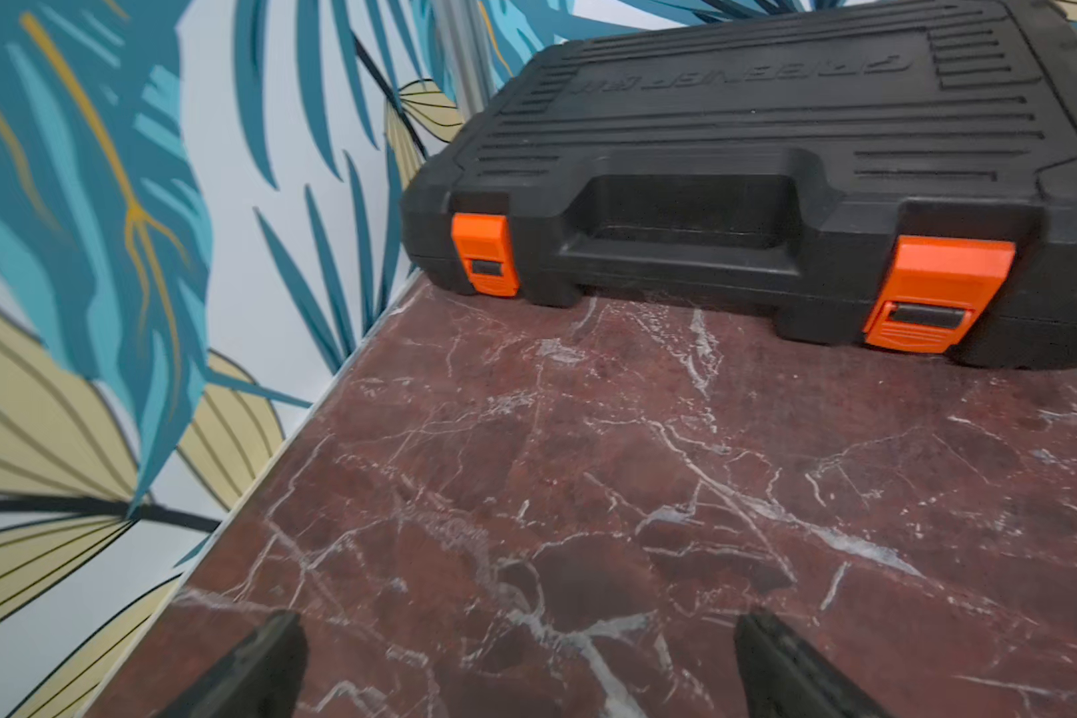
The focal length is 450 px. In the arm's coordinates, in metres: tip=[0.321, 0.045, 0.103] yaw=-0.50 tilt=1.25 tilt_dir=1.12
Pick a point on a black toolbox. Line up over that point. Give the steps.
Black toolbox: at (886, 170)
Spot straight below the gripper: (560, 714)
Error right in the picture ≈ 0.164 m
Error up in the picture ≈ 0.165 m
Picture right, in the arm's axes = (cos(yaw), sin(yaw)) = (cos(-0.50), sin(-0.50)) = (0.878, -0.479)
Picture up, in the arm's axes = (-sin(yaw), cos(yaw)) = (0.479, 0.878)
Move = error right × picture right + error up × picture up = 0.164 × (0.878, -0.479) + 0.165 × (0.479, 0.878) = (0.223, 0.066) m
Target = tip + move = (0.321, 0.045) + (0.223, 0.066) = (0.544, 0.111) m
Length of the move = √(0.223² + 0.066²) = 0.233 m
Lined up before the move (within 0.02 m)? 0.233 ≥ 0.02, so no
